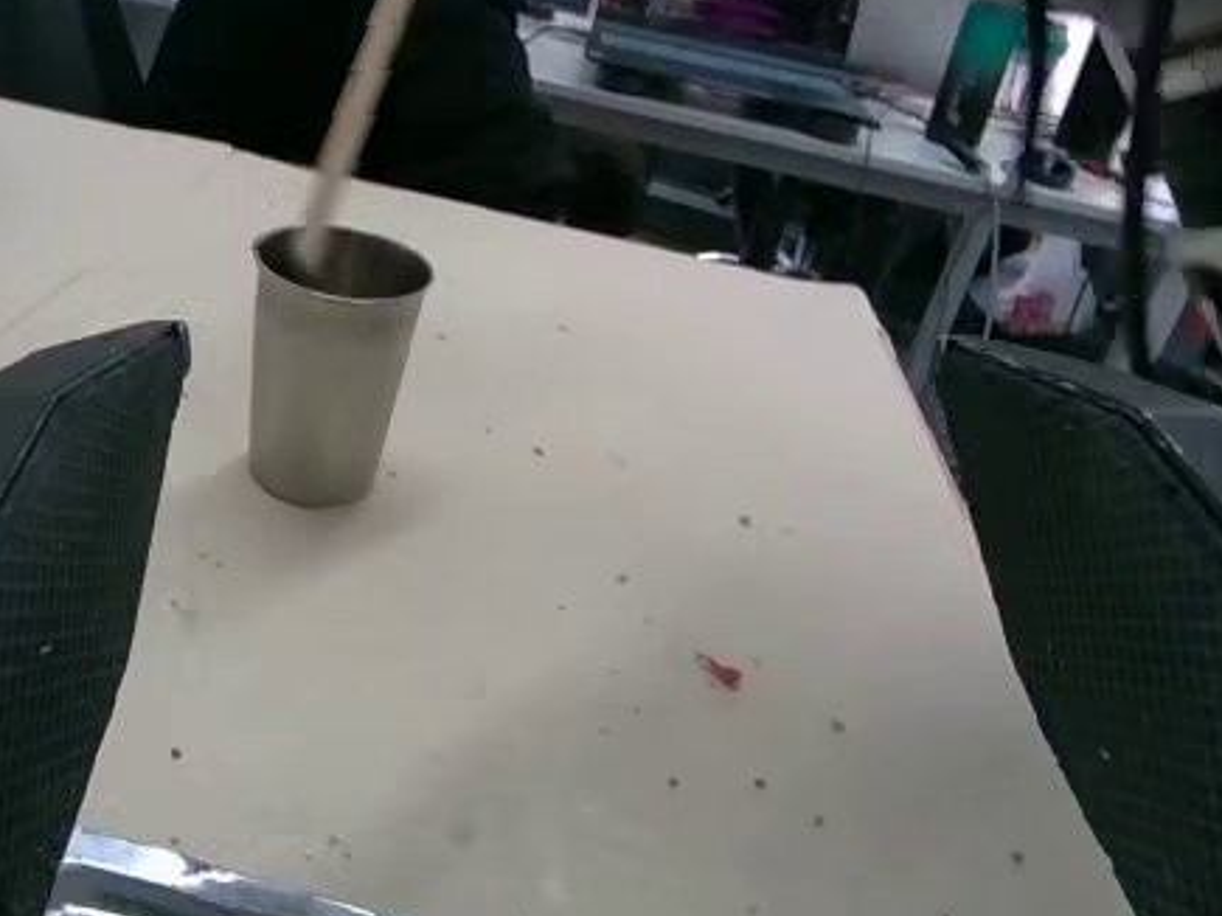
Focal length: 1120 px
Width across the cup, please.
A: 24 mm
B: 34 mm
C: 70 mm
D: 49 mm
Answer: D
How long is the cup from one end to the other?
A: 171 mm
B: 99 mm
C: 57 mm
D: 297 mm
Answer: B
